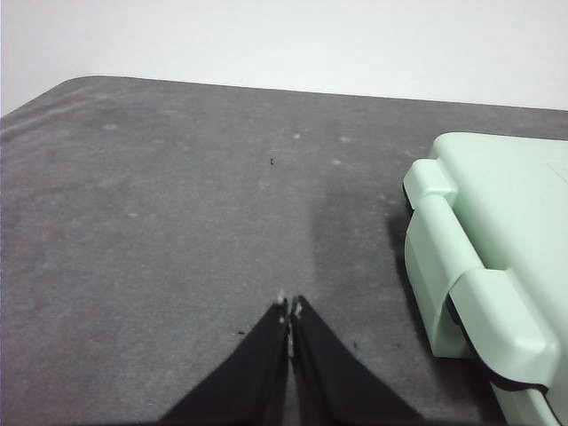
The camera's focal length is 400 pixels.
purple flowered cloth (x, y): not found
pixel of the bare dark grey bench: x=178, y=212
the spot at pixel x=514, y=56 ↔ the spot at pixel x=549, y=308 distance: 0.62 meters
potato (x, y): not found
